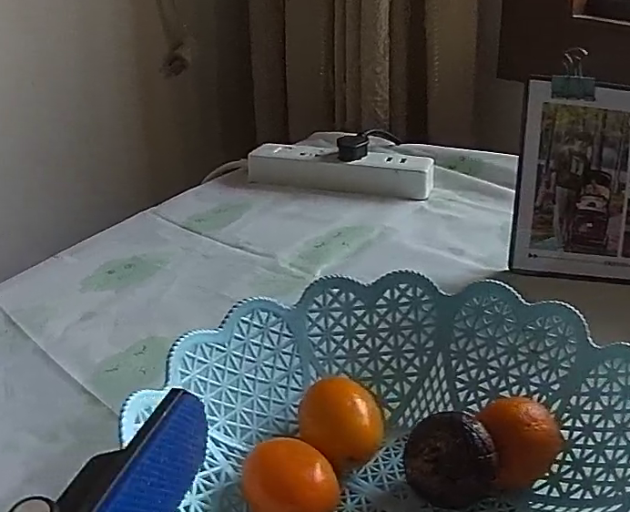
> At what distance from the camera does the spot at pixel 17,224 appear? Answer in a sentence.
The distance between the lens and the spot at pixel 17,224 is 68.8cm.
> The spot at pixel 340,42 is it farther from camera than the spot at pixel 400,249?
Yes
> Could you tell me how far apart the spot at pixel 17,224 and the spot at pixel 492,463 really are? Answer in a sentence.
The distance from the spot at pixel 17,224 to the spot at pixel 492,463 is 69.4cm.
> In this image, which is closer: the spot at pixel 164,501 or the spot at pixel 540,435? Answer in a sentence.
Of the spot at pixel 164,501 and the spot at pixel 540,435, the shallower in depth is the spot at pixel 164,501.
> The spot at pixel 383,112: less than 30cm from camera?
No
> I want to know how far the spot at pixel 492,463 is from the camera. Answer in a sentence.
The scene depth at the spot at pixel 492,463 is 19.7cm.
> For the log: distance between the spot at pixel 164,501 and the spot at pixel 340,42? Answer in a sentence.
A string stretched from the spot at pixel 164,501 to the spot at pixel 340,42 would measure 79.6cm.
